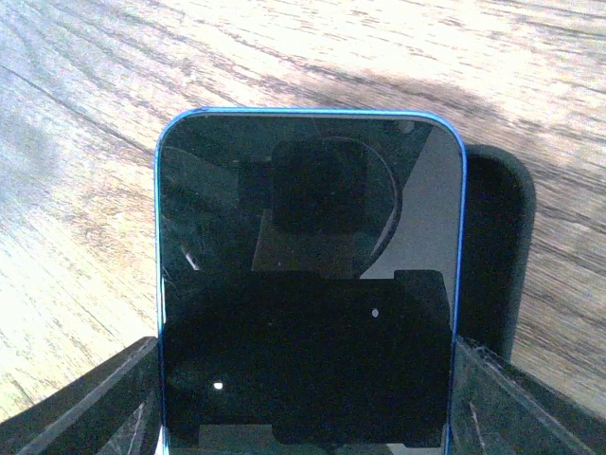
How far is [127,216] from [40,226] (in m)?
0.06

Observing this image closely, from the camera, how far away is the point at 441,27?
10.3cm

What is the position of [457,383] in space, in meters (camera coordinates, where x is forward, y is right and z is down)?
(0.089, 0.038, 0.038)

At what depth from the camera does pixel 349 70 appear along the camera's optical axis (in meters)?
0.11

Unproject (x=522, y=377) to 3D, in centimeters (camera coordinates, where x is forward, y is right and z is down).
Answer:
(7.0, 4.3, 2.9)

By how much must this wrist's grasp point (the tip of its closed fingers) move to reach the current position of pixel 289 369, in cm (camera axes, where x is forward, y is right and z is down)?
(-0.8, -0.4, -0.1)

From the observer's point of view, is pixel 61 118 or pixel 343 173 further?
pixel 61 118

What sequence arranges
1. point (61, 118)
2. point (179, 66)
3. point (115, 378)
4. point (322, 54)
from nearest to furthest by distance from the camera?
point (115, 378) < point (322, 54) < point (179, 66) < point (61, 118)

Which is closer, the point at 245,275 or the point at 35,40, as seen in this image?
the point at 245,275

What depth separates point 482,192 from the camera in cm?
9.9

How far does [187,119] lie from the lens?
83 millimetres

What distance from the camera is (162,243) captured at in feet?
0.28

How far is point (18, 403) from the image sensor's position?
0.18m

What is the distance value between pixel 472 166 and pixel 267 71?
72 mm

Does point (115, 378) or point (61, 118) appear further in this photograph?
point (61, 118)

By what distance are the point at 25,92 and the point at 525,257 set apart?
0.22 metres

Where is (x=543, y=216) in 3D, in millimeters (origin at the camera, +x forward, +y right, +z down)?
(94, 62, -3)

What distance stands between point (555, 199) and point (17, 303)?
0.23 m

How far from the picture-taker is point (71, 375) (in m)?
0.16

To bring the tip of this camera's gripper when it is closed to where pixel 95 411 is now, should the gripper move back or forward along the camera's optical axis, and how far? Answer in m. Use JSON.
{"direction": "back", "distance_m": 0.030}

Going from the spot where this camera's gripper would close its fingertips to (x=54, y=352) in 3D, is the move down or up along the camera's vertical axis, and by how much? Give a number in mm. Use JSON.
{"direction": "down", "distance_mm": 23}

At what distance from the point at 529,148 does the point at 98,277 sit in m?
0.16

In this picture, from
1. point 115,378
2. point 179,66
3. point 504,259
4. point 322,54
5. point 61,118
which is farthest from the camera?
point 61,118

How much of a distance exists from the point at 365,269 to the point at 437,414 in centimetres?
3.9

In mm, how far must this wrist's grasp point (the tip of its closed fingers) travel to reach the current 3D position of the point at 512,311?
55

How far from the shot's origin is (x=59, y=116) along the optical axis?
166 mm

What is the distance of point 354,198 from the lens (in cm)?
8.4
